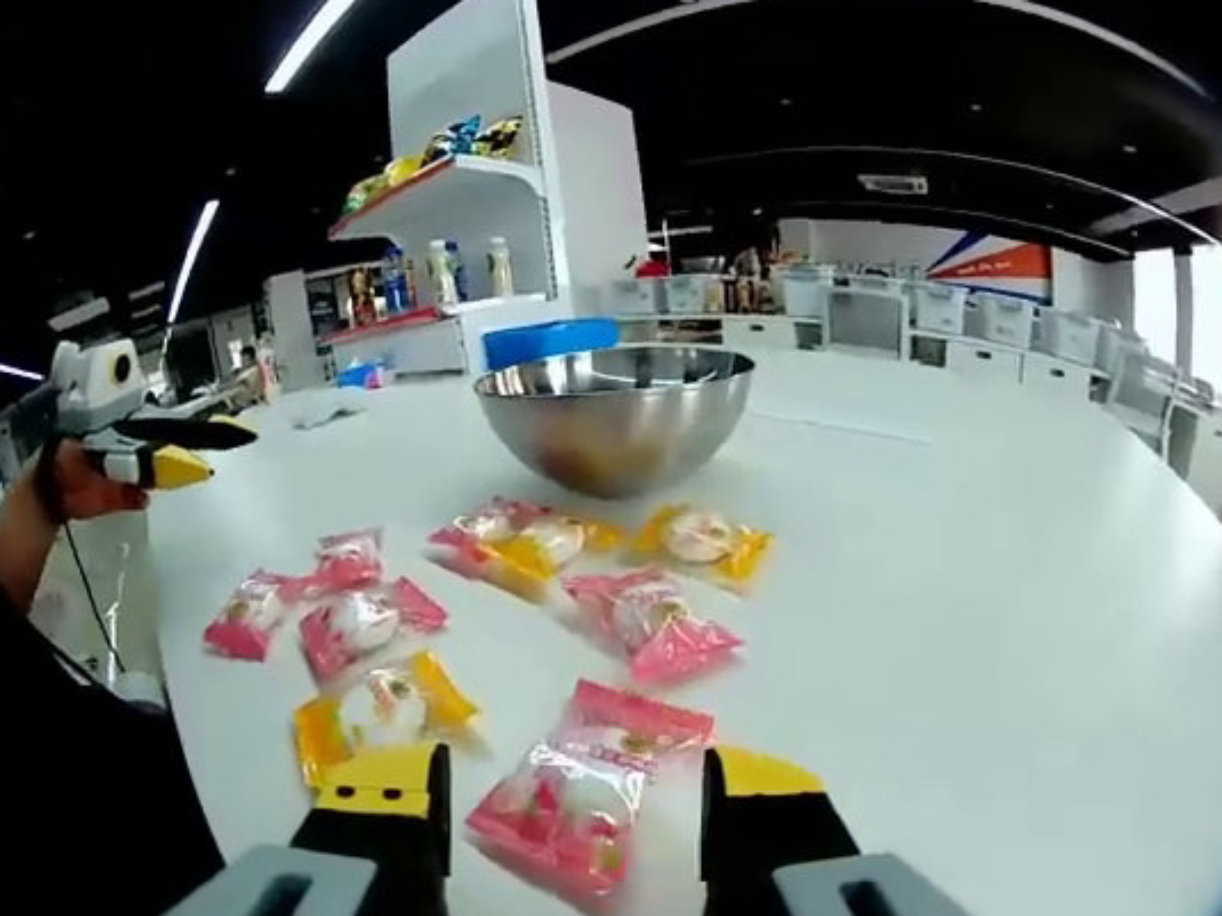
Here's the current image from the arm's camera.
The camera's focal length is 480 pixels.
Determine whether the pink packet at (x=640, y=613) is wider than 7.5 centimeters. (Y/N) N
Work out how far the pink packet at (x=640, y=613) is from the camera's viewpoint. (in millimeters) 196
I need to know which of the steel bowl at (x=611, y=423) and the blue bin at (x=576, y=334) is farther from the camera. blue bin
